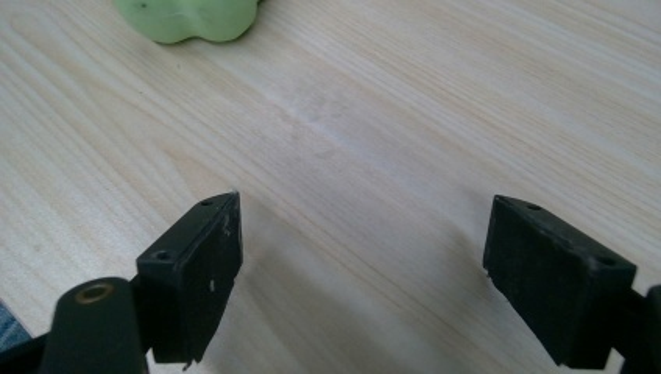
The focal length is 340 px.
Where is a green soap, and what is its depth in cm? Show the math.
Location: (170, 21)
Edges: (128, 21), (251, 21)
Apparent span = 251 - 128 = 123 px
Actual span ~ 4.3 cm
Distance from the camera = focal length * actual span / apparent span = 340 * 4.3 / 123 = 11.9 cm
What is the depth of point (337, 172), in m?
0.12
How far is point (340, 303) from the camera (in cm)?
10.3
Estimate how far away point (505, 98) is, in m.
0.13
